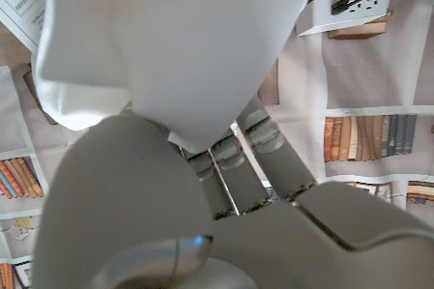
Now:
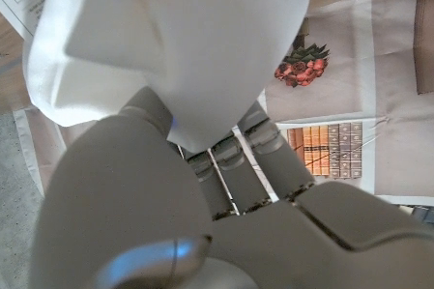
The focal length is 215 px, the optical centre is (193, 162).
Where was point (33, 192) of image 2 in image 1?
out of view
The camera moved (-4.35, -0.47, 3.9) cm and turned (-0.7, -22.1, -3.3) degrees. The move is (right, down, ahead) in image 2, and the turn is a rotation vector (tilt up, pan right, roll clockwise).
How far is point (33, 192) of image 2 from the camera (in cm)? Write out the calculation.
In image 1: out of view, so can't triangulate
Depth ≈ 89.9 cm
